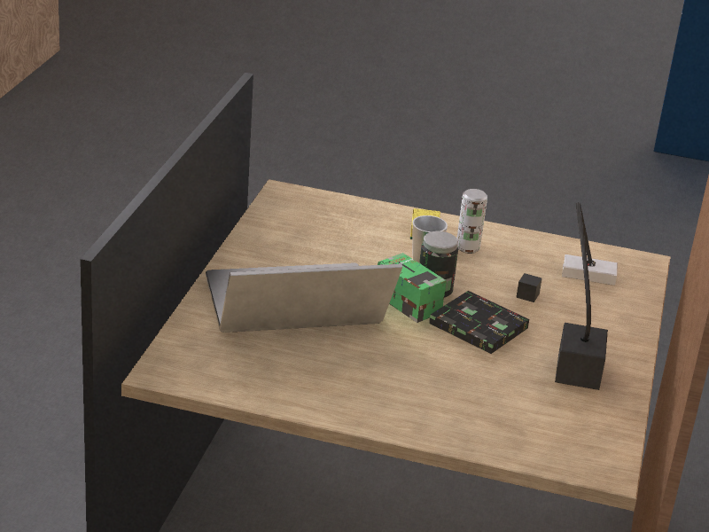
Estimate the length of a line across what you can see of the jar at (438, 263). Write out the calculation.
True span ≈ 7.5 cm
Edges: (419, 261), (456, 266)
Apparent span = √((456 - 419)² + (266 - 261)²) = 37 px
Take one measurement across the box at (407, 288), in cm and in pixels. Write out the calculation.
True span ≈ 9.9 cm
Edges: (395, 307), (422, 265)
Apparent span = √((422 - 395)² + (307 - 265)²) = 50 px
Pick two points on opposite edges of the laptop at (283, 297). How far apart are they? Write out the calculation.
True span ≈ 36.7 cm
Edges: (212, 301), (393, 292)
Apparent span = √((393 - 212)² + (301 - 292)²) = 181 px
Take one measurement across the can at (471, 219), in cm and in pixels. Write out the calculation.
True span ≈ 14.2 cm
Edges: (466, 253), (476, 189)
Apparent span = √((476 - 466)² + (253 - 189)²) = 65 px
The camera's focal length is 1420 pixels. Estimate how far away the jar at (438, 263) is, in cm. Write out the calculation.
Distance from the camera = focal length · true span / apparent span = 1420 · 7.5 / 37 = 287.8 cm
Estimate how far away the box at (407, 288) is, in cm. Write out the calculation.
Distance from the camera = focal length · true span / apparent span = 1420 · 9.9 / 50 = 281.2 cm
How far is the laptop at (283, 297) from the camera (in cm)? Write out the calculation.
Distance from the camera = focal length · true span / apparent span = 1420 · 36.7 / 181 = 287.9 cm
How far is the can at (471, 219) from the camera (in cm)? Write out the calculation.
Distance from the camera = focal length · true span / apparent span = 1420 · 14.2 / 65 = 310.2 cm
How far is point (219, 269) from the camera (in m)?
2.903
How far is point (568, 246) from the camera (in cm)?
312.6
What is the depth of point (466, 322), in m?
2.785
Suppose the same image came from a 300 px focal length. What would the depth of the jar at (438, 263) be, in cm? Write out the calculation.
Distance from the camera = focal length · true span / apparent span = 300 · 7.5 / 37 = 60.8 cm
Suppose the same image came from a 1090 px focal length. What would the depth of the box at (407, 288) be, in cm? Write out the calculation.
Distance from the camera = focal length · true span / apparent span = 1090 · 9.9 / 50 = 215.8 cm
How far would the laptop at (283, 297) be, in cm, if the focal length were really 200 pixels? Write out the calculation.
Distance from the camera = focal length · true span / apparent span = 200 · 36.7 / 181 = 40.6 cm
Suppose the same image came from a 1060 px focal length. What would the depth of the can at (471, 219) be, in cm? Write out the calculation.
Distance from the camera = focal length · true span / apparent span = 1060 · 14.2 / 65 = 231.6 cm
